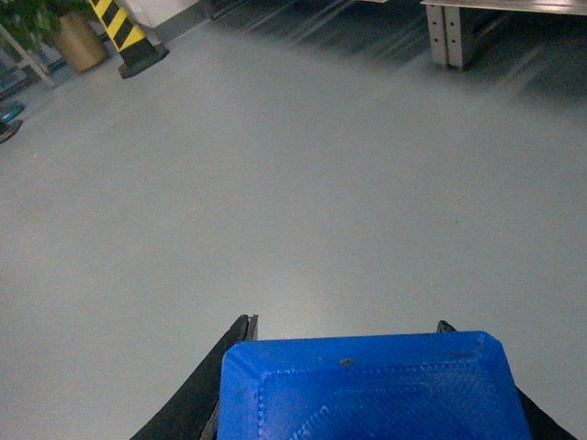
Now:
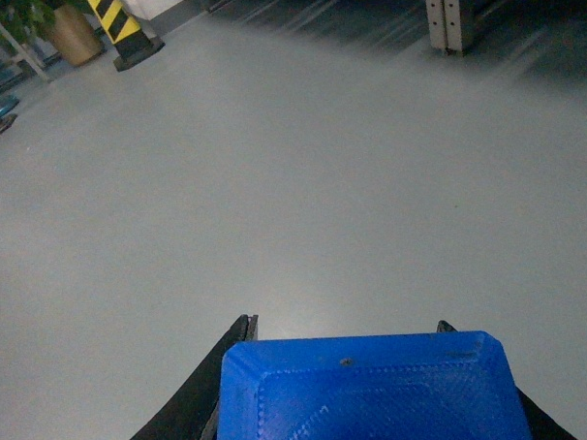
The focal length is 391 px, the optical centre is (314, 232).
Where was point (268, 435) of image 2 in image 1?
on the gripper
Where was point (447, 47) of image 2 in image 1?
[449, 63]
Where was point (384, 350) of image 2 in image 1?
on the gripper
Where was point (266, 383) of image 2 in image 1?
on the gripper
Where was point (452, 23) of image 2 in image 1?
[453, 41]
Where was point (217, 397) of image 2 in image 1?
on the gripper
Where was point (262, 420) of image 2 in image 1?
on the gripper
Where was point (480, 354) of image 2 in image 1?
on the gripper
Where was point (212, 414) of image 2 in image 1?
on the gripper
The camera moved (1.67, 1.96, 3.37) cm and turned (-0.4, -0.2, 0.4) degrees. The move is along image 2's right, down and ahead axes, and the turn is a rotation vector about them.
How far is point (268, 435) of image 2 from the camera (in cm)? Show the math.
Match in image 1: it moves with the camera, so can't triangulate
Depth by eye ~ 5.7 cm
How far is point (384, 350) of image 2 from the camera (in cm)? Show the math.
Match in image 1: it moves with the camera, so can't triangulate
Depth by eye ~ 6.5 cm
